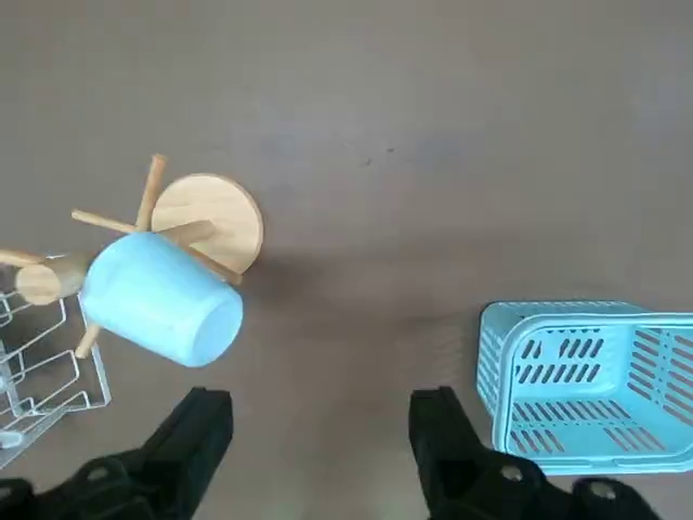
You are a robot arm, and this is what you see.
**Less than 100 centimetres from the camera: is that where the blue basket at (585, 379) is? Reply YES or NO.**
YES

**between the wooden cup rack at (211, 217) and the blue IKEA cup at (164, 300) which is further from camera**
the wooden cup rack

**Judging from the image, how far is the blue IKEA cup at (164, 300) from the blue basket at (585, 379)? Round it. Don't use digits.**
sixty-four centimetres

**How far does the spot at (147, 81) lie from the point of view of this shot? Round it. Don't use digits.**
fifty-four centimetres

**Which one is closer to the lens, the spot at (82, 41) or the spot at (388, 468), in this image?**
the spot at (82, 41)

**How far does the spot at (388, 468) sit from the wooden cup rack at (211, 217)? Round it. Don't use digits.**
forty-seven centimetres

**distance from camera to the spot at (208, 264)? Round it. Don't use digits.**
forty-four centimetres

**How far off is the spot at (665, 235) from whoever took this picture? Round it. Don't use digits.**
sixty-one centimetres

